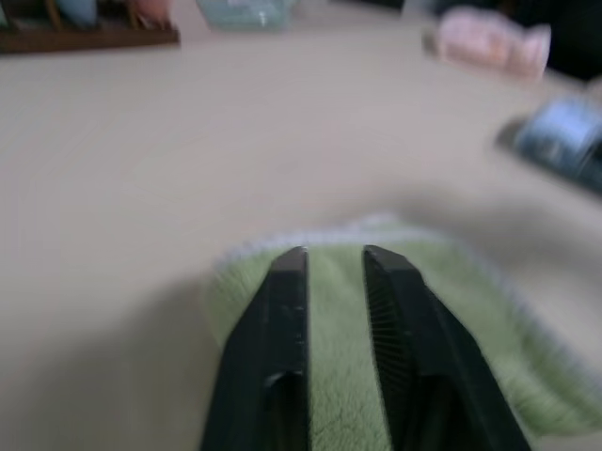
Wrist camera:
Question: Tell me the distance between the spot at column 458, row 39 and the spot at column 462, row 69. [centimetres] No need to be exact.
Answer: It's about 7 centimetres.

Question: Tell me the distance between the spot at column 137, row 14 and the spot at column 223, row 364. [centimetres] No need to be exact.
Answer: It's about 46 centimetres.

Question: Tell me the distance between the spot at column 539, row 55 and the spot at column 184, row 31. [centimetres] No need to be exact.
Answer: It's about 52 centimetres.

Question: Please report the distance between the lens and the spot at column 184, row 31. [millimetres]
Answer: 449 millimetres from the camera.

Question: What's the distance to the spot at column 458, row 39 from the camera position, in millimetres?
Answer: Approximately 557 millimetres.

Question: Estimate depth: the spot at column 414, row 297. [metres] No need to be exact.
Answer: Depth: 0.07 metres.

